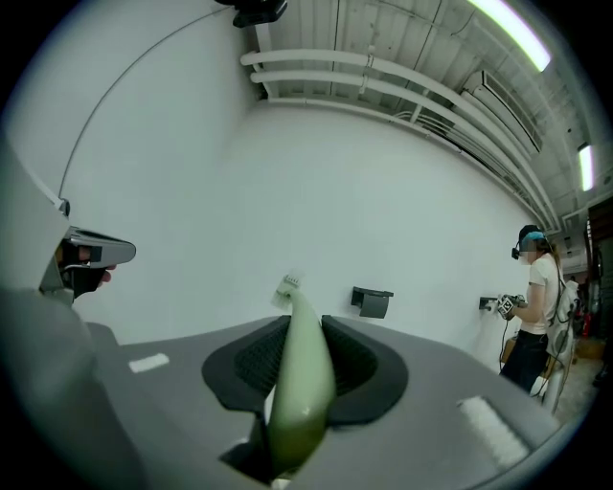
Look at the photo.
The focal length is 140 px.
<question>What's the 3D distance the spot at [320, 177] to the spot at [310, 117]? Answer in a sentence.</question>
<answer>Measured in 3D, the distance from the spot at [320, 177] to the spot at [310, 117] is 67.9 cm.</answer>
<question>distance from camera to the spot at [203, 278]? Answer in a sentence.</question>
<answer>The distance from the camera to the spot at [203, 278] comes out to 71.4 cm.</answer>
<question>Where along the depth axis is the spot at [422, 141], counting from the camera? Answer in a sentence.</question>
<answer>In this image, the depth of the spot at [422, 141] is roughly 94.2 cm.</answer>
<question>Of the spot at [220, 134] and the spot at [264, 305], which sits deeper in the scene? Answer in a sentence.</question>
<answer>Given the spot at [220, 134] and the spot at [264, 305], the farther one from the lens is the spot at [220, 134].</answer>
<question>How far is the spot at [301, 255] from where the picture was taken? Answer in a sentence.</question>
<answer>The distance from the camera to the spot at [301, 255] is 74.1 cm.</answer>
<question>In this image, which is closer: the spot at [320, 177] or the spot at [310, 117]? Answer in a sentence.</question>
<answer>Depth-wise, of the spot at [320, 177] and the spot at [310, 117], the nearer is the spot at [320, 177].</answer>
